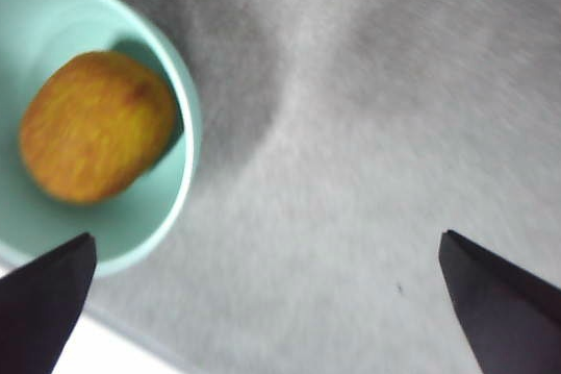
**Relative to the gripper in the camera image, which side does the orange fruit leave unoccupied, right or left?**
right

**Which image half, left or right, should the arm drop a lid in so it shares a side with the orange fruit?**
left

